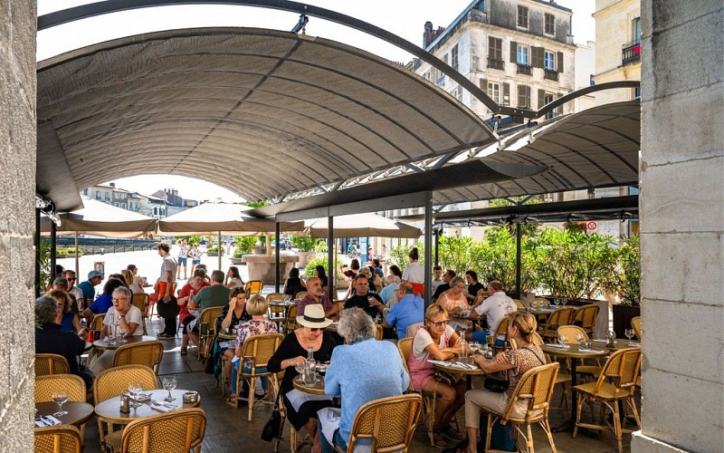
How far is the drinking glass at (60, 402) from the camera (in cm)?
402.0
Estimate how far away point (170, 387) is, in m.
4.41
